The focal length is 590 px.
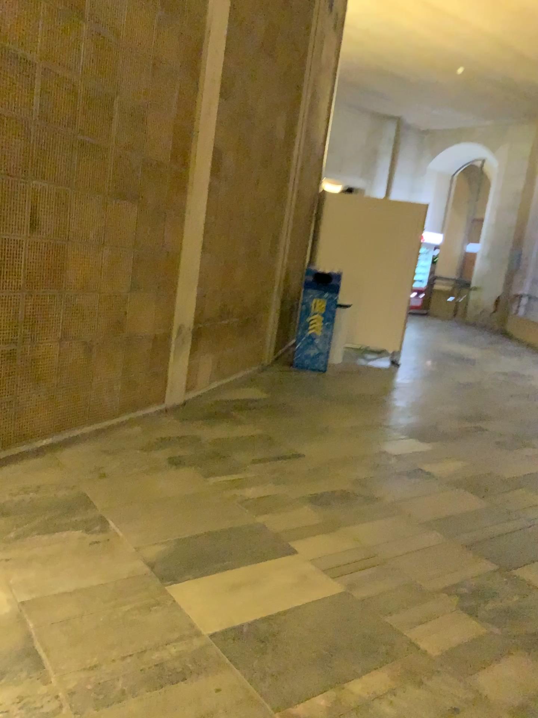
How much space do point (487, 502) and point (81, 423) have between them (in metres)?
2.25

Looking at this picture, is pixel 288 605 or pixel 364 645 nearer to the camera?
pixel 364 645

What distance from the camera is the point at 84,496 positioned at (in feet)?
8.50

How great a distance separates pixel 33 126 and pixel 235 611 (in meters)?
2.16

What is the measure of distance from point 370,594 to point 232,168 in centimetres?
316

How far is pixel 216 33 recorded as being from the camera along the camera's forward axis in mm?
3650

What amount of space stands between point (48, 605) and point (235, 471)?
56.2 inches

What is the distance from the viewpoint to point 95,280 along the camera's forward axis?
10.3ft

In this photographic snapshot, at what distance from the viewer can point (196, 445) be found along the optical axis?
3.44m

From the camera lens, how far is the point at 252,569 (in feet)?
7.22

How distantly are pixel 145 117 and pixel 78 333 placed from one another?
124cm

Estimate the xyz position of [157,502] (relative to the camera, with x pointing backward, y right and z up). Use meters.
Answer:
(-2.66, -0.50, -0.68)

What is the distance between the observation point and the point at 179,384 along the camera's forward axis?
13.5 ft

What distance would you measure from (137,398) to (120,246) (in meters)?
0.98

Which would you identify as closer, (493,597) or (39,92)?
(493,597)

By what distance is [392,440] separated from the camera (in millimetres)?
4055

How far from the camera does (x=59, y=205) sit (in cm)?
282

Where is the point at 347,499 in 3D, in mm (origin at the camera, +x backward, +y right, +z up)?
(-2975, 398, -741)

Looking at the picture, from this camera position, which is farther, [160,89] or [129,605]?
[160,89]

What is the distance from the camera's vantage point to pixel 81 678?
5.12 ft

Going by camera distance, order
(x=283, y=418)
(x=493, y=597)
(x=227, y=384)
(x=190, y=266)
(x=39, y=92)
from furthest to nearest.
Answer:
(x=227, y=384)
(x=283, y=418)
(x=190, y=266)
(x=39, y=92)
(x=493, y=597)

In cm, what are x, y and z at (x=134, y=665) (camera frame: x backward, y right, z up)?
(-164, -37, -86)

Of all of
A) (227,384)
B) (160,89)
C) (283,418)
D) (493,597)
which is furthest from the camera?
(227,384)
